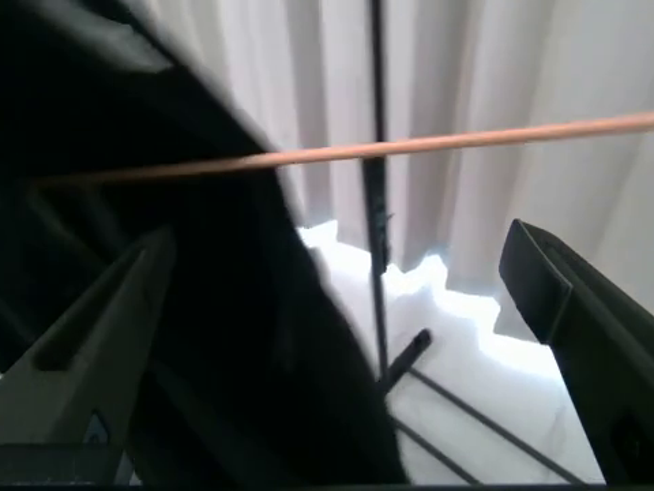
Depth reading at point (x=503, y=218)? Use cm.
109.1
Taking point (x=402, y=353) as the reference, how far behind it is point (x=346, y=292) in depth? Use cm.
18.9
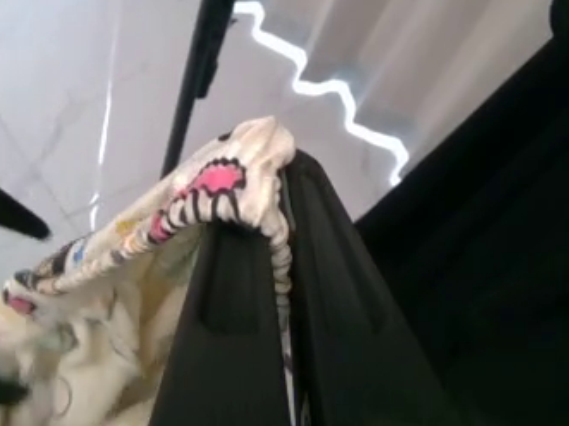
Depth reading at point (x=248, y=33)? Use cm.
141.9
